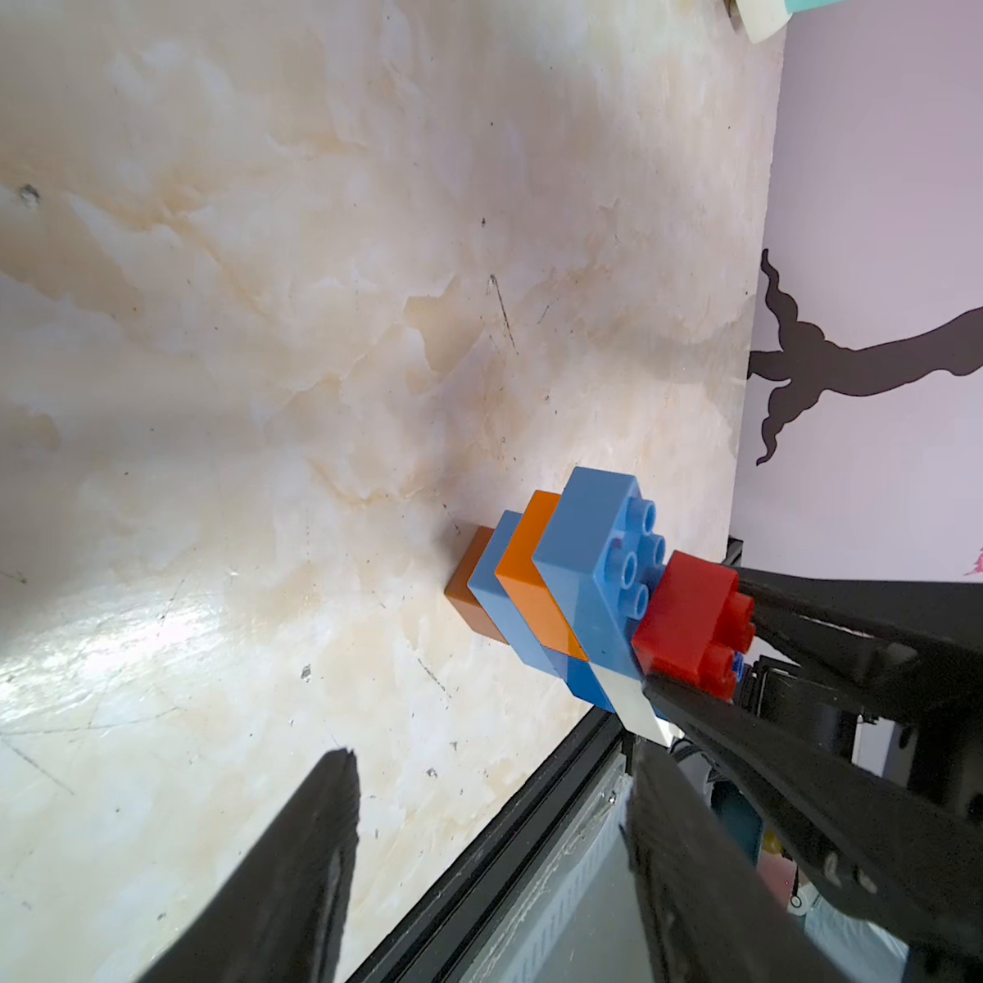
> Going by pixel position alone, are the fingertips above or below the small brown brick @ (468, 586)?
below
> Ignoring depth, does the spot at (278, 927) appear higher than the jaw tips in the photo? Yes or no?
no
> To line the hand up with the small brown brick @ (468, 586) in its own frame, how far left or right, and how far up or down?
left: 0.6 centimetres and down: 3.1 centimetres
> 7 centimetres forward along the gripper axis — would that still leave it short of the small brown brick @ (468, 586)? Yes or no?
yes
